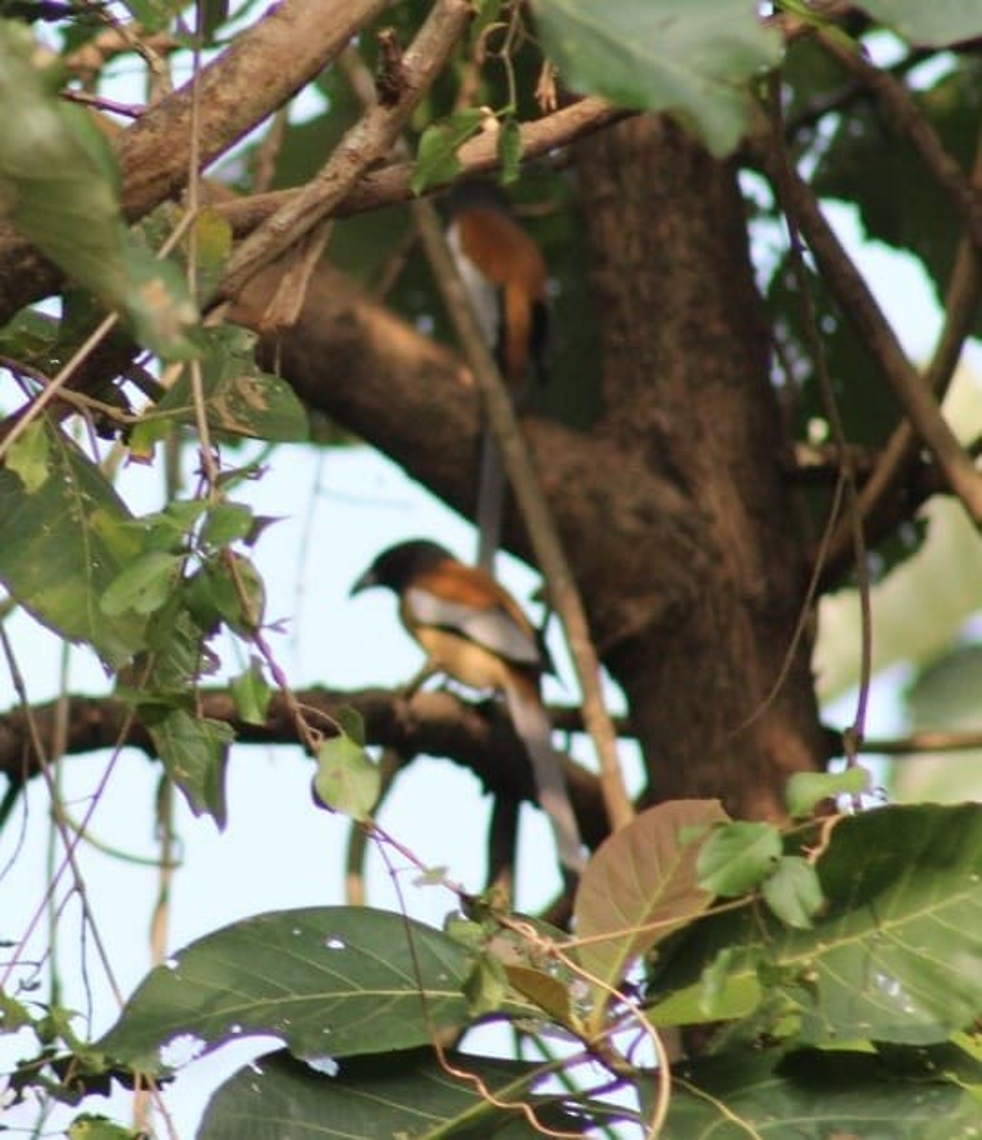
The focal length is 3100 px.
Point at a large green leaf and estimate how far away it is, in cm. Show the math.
Position in the image: (299, 988)
Edges: (99, 1042), (528, 1006)
Size in the image = √((528 - 99)² + (1042 - 1006)²) = 431 px
True size ≈ 35.6 cm
Depth = focal length × true size / size in the image = 3100 × 35.6 / 431 = 256.1 cm
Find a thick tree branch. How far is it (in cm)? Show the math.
Position in the image: (468, 159)
Edges: (231, 224), (631, 111)
Size in the image = √((631 - 231)² + (224 - 111)²) = 416 px
True size ≈ 36.9 cm
Depth = focal length × true size / size in the image = 3100 × 36.9 / 416 = 275.0 cm
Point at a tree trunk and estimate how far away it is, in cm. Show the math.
Position in the image: (633, 466)
Edges: (579, 150), (781, 810)
Size in the image = √((781 - 579)² + (810 - 150)²) = 690 px
True size ≈ 86.9 cm
Depth = focal length × true size / size in the image = 3100 × 86.9 / 690 = 390.4 cm
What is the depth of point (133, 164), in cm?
250.7
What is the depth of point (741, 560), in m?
3.809
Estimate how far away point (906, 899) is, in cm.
250.9
